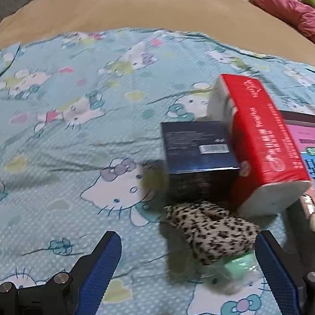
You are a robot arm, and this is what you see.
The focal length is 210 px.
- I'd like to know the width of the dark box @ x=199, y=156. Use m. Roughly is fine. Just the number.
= 0.07
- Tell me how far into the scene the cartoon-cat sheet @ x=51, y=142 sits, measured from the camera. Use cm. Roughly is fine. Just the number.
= 25
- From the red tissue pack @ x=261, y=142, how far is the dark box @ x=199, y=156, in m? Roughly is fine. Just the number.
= 0.07
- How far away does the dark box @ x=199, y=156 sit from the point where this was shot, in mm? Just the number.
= 216
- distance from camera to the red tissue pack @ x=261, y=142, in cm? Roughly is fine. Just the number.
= 21
